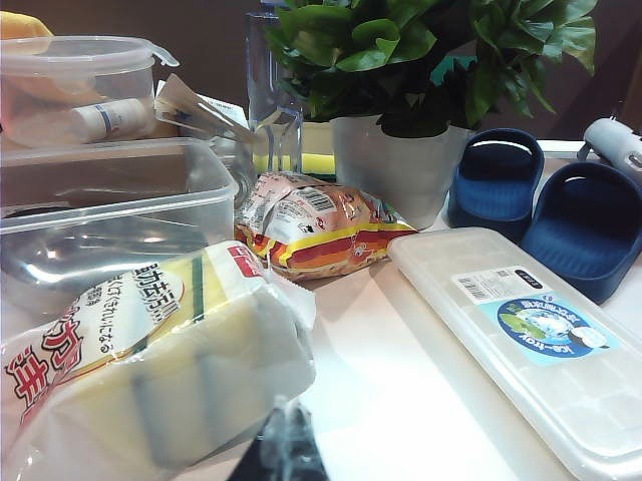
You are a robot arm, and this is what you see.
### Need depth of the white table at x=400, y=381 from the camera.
30.4cm.

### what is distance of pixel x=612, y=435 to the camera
23.5cm.

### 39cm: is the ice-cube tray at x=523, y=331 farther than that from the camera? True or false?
False.

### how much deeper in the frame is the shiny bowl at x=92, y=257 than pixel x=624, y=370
4.4cm.

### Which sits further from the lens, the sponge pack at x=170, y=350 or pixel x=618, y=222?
Pixel x=618, y=222.

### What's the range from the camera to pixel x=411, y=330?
34.8cm.

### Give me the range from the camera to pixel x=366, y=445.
26.3cm.

